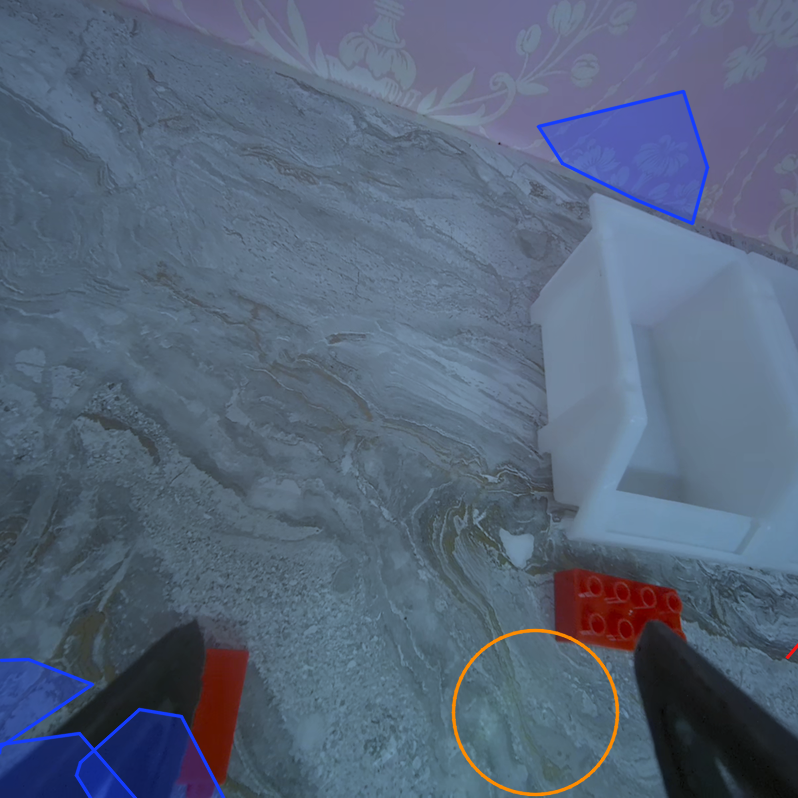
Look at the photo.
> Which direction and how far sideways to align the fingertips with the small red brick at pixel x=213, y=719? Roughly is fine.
left 73 mm
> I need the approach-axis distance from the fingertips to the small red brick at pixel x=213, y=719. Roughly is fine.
35 mm
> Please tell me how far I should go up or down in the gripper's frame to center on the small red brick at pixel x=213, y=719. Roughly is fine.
down 84 mm
